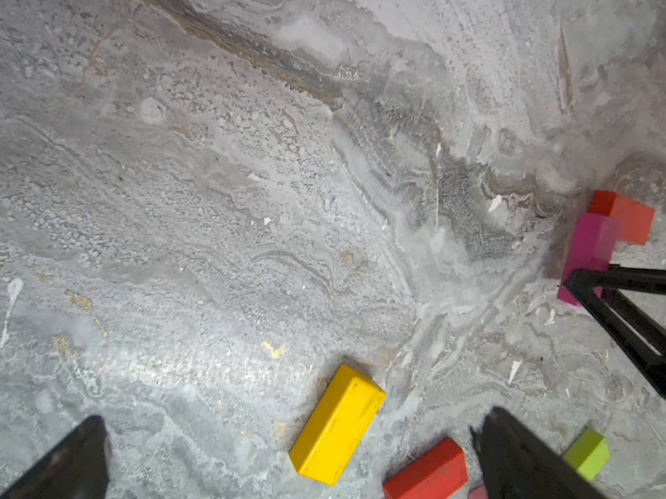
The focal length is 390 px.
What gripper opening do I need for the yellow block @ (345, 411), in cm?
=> About 3.2cm
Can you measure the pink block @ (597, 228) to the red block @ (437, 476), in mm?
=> About 192mm
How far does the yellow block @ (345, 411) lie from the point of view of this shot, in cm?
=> About 21.5cm
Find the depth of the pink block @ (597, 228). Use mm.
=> About 263mm
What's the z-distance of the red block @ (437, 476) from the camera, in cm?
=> About 26.0cm
